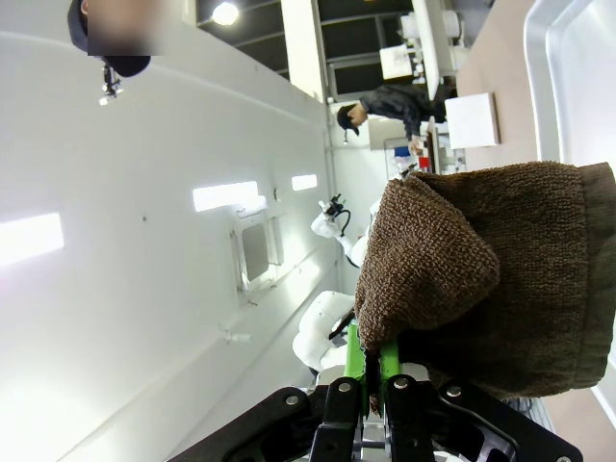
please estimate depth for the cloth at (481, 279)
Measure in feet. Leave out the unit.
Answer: 0.3
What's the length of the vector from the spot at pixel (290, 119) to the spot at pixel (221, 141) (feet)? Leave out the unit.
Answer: 5.9
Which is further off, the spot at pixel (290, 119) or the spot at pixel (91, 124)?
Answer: spot at pixel (290, 119)
